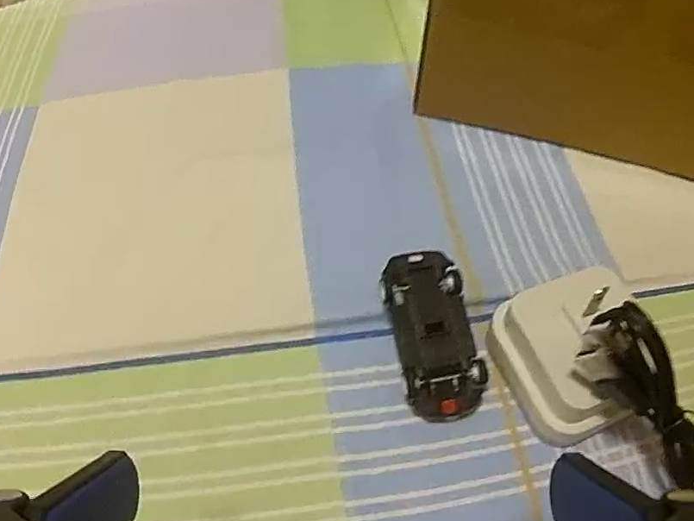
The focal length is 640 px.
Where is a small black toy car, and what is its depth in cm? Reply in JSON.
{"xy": [435, 335], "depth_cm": 24.3}
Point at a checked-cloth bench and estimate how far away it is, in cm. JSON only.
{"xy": [158, 186], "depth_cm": 29.6}
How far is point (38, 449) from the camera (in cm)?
22.4
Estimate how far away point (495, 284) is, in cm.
27.7
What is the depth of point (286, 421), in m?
0.239
